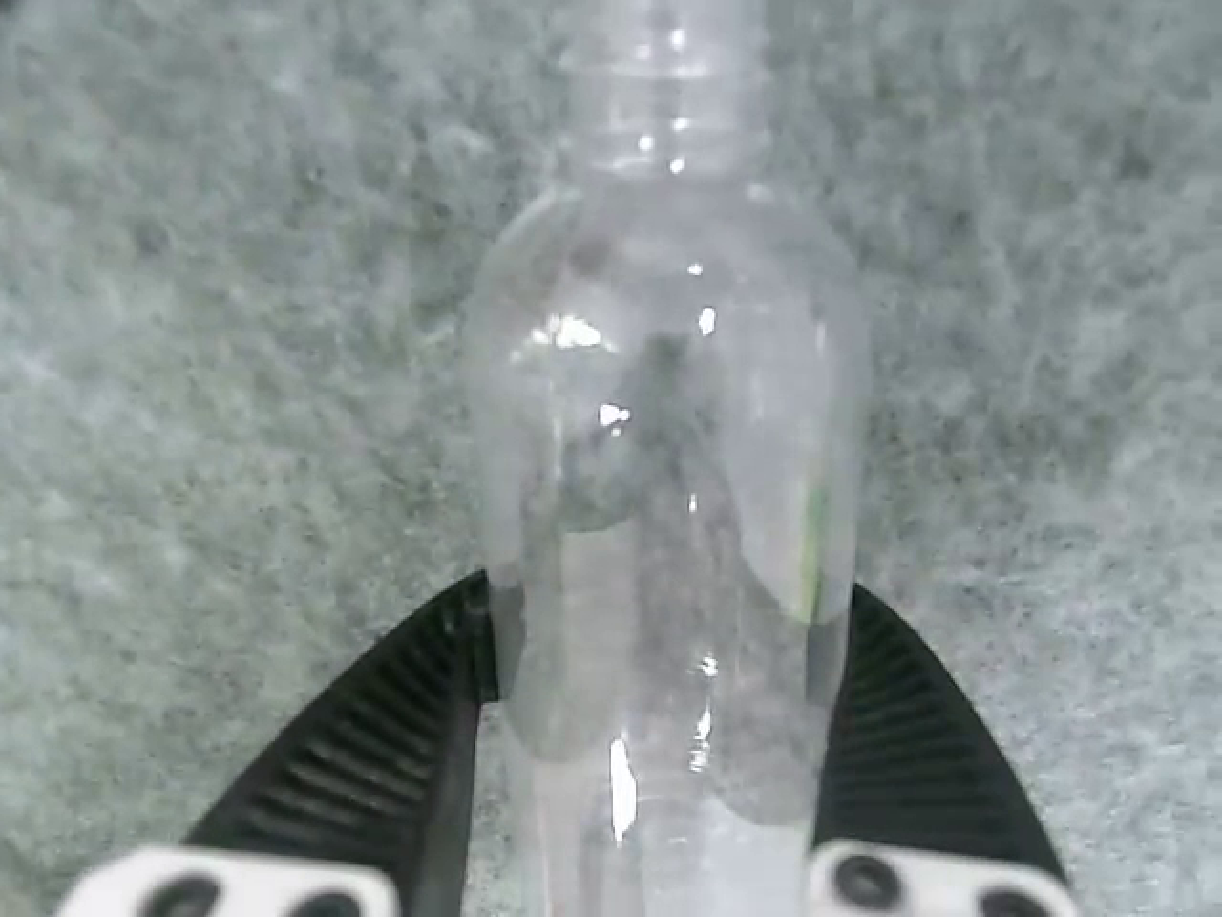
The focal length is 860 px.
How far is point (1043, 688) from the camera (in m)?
0.14
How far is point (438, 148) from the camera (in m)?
0.10
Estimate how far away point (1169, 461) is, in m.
0.12
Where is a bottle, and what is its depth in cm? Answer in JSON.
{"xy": [669, 358], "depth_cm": 10.7}
